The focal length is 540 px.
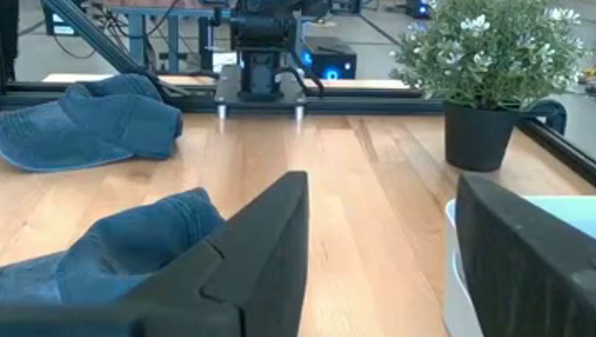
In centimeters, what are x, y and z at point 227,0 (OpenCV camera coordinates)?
(-7.9, -18.9, 60.0)

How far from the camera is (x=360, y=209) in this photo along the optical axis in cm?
53.4

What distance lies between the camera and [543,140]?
2.328ft

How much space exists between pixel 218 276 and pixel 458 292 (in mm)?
322

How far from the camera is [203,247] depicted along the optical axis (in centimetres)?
7.6

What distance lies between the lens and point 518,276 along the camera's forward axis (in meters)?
0.08

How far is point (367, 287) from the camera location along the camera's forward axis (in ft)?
1.38

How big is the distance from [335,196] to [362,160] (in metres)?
0.10

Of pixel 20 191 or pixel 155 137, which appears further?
pixel 155 137

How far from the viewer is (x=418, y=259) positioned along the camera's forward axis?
18.04 inches

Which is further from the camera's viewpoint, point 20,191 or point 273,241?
point 20,191

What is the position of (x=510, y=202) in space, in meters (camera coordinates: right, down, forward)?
(0.035, 0.006, 0.088)

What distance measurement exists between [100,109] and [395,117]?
1.332 feet

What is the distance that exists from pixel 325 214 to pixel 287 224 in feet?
1.45

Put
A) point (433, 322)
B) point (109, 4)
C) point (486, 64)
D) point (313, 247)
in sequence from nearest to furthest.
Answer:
point (433, 322) → point (313, 247) → point (486, 64) → point (109, 4)

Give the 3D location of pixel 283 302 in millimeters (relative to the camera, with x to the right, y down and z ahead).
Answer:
(-2, 20, 83)

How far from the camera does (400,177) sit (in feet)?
1.97

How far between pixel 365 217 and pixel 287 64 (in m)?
0.35

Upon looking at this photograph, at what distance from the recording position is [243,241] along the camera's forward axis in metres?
0.08

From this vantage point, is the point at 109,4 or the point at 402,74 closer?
the point at 402,74

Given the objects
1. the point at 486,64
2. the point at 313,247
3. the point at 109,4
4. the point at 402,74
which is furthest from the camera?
the point at 109,4

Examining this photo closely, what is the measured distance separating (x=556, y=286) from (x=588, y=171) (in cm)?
63.3

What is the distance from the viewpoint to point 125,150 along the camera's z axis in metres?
0.61
